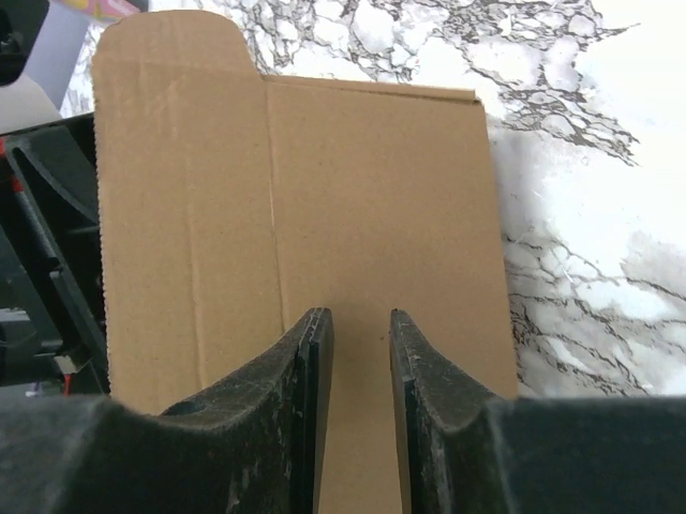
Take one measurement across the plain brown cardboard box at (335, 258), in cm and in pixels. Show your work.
Real span ~ 13.4 cm
Endpoints: (104, 271), (500, 250)
Span in the image = sqrt((500 - 104)**2 + (271 - 250)**2) = 397 px
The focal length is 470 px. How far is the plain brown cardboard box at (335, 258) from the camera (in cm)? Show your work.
Depth = focal length * real span / span in the image = 470 * 13.4 / 397 = 15.9 cm
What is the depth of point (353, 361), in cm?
15.5
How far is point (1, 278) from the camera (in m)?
0.19
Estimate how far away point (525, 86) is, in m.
0.21
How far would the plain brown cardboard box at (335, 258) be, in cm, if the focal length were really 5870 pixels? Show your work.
Depth = focal length * real span / span in the image = 5870 * 13.4 / 397 = 198.1 cm
